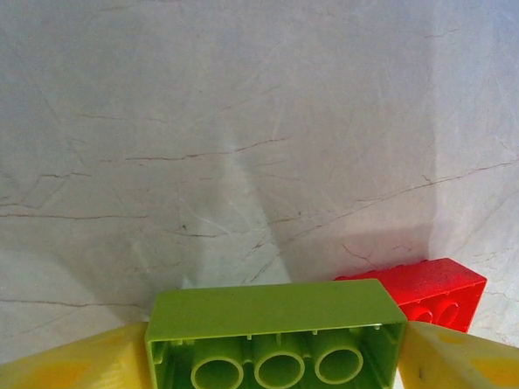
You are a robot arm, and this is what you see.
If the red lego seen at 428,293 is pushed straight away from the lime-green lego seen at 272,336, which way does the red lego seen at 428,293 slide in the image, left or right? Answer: right
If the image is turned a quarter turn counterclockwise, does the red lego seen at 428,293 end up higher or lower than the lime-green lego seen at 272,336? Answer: higher
